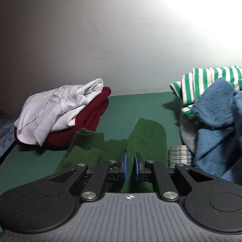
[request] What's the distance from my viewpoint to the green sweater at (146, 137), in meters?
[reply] around 0.172 m
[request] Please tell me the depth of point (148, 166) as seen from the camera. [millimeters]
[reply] around 102 mm
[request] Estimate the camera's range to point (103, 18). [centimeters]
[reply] around 31.1 cm
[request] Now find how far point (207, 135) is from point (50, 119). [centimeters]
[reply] around 29.0 cm
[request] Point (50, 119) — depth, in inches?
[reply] around 10.3 in
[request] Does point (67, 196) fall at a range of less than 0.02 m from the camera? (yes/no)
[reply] no
